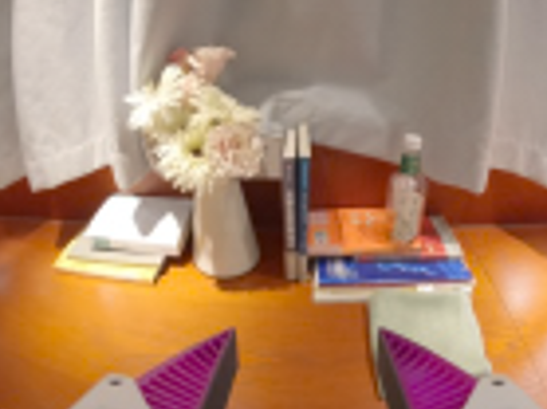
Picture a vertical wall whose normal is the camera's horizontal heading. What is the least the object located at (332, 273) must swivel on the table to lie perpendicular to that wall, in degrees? 82
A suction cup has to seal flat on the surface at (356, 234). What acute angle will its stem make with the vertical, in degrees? 0
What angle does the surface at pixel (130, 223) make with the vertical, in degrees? 81
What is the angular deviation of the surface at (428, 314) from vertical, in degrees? 87
